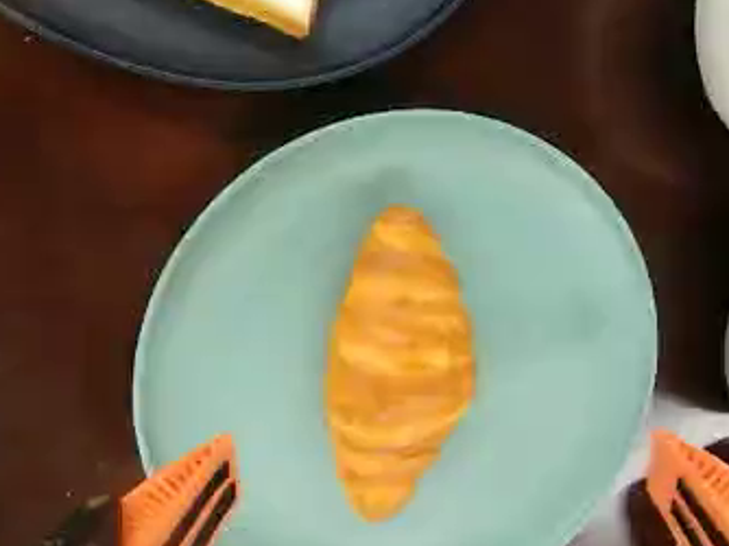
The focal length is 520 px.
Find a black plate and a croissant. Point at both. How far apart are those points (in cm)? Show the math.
Black plate: pixel (217, 57), depth ≈ 20.0 cm
Croissant: pixel (398, 361), depth ≈ 21.7 cm
Offset across the image ≈ 13.5 cm
Depth offset = 21.7 − 20.0 = 1.7 cm
Straight-line distance = √(offset across the image² + depth offset²) = √(13.5² + 1.7²) = 13.6 cm
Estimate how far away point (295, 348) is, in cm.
24.3
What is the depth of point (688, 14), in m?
0.274
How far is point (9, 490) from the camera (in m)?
0.222
